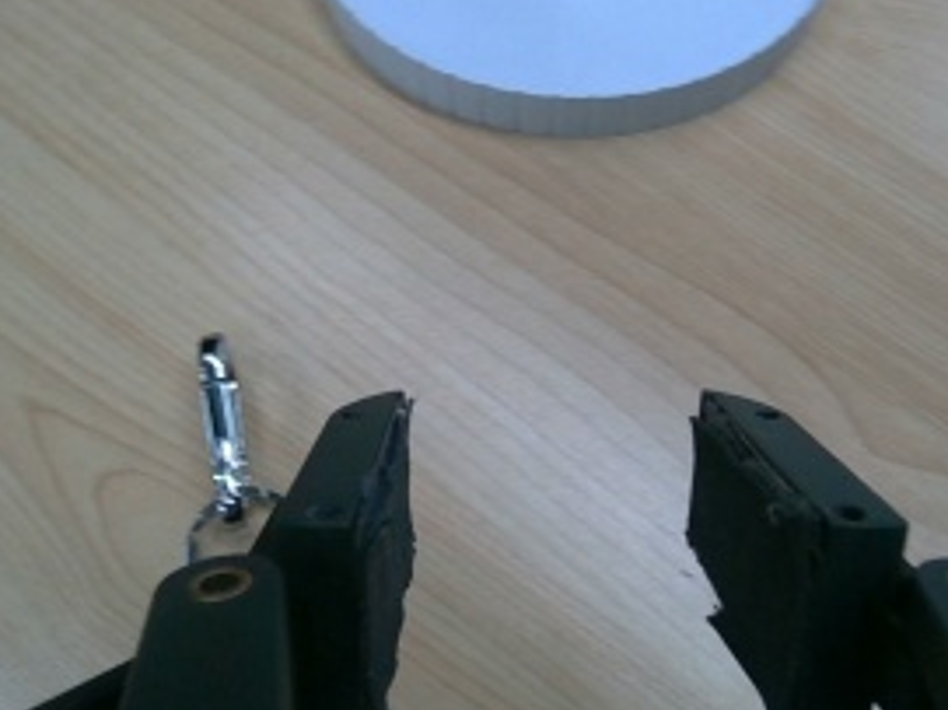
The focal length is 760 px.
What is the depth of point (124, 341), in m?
0.202
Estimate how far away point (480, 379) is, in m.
0.196
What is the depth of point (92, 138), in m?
0.227
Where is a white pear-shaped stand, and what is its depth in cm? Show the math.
Position in the image: (529, 61)
Edges: (365, 62), (774, 62)
Apparent span = 774 - 365 = 409 px
Physical span: about 12.2 cm
Distance = focal length * physical span / apparent span = 760 * 12.2 / 409 = 22.7 cm
